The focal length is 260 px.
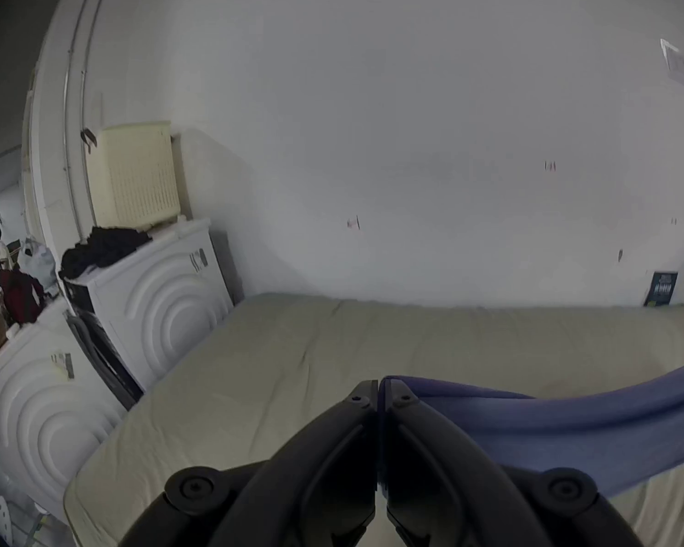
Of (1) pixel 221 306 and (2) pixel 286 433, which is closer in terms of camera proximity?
(2) pixel 286 433

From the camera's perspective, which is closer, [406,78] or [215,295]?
[406,78]

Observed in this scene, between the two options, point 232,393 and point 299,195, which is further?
point 299,195

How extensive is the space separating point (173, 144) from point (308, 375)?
1.275 meters

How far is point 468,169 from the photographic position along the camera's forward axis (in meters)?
0.666

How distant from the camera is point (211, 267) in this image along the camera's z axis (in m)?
1.028

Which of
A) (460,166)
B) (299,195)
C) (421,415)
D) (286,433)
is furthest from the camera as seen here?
(299,195)

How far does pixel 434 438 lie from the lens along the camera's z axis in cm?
6.3

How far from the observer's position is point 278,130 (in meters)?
0.837

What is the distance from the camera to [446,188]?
0.717m

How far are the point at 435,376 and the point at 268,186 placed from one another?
0.859m

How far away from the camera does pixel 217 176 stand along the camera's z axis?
40.48 inches

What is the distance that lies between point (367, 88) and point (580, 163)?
70.3cm

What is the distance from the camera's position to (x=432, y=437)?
0.210 feet

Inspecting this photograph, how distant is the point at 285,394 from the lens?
0.572 m

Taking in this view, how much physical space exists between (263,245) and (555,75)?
1.226m

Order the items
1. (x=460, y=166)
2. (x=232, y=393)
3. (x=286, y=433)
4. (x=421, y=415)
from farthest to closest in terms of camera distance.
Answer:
1. (x=460, y=166)
2. (x=232, y=393)
3. (x=286, y=433)
4. (x=421, y=415)

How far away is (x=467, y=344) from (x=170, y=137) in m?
1.453

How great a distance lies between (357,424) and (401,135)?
31.37 inches

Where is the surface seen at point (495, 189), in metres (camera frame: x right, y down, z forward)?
(0.449, -0.253, 0.658)

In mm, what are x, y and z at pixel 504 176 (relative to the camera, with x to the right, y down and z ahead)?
(470, -290, 629)

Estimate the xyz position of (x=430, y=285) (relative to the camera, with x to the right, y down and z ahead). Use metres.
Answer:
(0.309, 0.043, 0.873)

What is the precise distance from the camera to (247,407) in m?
0.542
